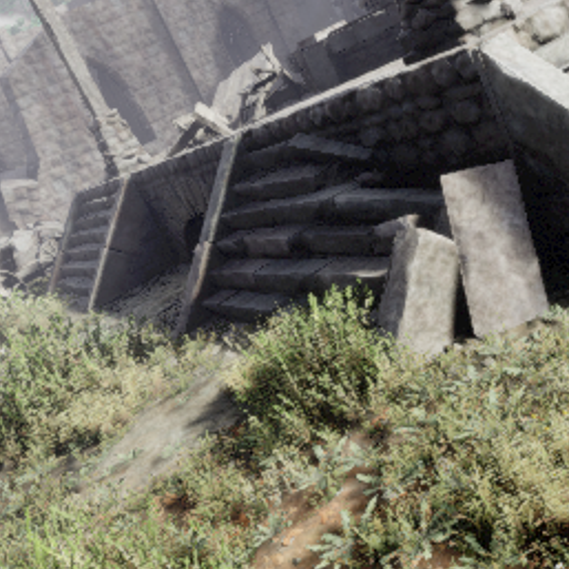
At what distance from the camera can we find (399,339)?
433cm

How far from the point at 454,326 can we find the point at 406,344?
0.41 metres

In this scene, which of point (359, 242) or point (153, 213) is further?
point (153, 213)

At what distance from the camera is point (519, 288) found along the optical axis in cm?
436

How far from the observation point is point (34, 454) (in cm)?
610

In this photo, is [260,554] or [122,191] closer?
[260,554]

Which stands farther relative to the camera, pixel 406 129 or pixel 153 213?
pixel 153 213

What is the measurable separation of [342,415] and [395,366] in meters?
0.45

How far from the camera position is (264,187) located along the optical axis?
6977 millimetres

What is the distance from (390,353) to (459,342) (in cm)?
69

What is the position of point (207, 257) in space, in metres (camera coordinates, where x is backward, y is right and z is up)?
(-7.65, -0.79, 0.29)

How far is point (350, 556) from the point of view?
2996mm

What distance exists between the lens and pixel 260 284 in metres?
6.63

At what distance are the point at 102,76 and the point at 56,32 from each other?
17604mm

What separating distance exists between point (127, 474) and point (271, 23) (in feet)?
101

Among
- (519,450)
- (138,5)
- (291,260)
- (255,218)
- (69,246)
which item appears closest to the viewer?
(519,450)

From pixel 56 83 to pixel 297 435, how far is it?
27653mm

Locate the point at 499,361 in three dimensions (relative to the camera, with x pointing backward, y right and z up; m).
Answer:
(-3.85, 1.20, -0.43)

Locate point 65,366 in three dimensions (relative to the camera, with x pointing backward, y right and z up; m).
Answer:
(-7.35, -2.15, -0.81)

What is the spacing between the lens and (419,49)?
5.78 metres

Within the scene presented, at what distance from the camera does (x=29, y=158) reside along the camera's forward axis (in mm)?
28946

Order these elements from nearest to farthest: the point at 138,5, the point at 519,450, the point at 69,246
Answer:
the point at 519,450 < the point at 69,246 < the point at 138,5

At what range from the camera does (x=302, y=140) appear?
663 centimetres
